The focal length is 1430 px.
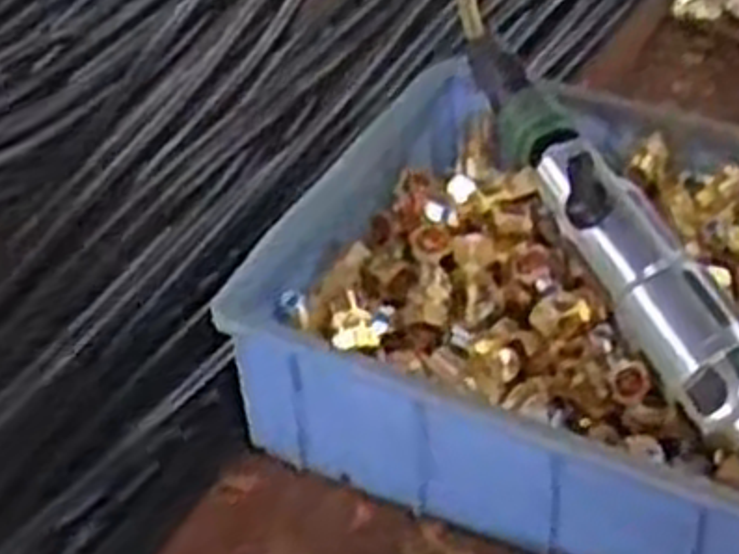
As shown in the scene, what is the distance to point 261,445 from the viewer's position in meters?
0.588

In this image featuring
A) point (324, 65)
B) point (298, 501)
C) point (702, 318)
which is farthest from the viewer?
point (324, 65)

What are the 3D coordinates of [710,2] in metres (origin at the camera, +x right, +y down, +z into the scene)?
(0.192, -0.155, 0.801)

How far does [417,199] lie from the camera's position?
61.9 centimetres

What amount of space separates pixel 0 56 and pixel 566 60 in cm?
31.2

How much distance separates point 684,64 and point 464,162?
0.187m

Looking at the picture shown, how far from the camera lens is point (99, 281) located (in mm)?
654

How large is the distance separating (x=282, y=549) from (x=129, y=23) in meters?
0.374

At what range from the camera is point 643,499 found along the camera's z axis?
493 mm

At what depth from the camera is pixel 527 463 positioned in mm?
514

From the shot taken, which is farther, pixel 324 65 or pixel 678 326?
pixel 324 65

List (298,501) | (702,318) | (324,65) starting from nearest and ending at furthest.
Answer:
(702,318)
(298,501)
(324,65)

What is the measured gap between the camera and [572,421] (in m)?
0.553

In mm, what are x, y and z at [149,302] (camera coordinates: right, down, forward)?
(-96, 11, 634)

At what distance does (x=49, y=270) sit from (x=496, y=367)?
22.7cm

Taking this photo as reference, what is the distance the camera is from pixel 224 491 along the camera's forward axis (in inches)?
22.68

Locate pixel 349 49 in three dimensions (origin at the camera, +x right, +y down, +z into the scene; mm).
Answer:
(-11, -126, 801)

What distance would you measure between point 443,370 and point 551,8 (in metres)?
0.338

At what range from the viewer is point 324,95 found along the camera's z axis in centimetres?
77.6

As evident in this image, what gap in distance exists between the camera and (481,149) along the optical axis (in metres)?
0.655

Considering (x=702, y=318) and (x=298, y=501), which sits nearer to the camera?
(x=702, y=318)

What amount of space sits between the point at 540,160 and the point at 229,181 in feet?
0.631

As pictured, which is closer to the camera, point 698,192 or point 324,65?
point 698,192
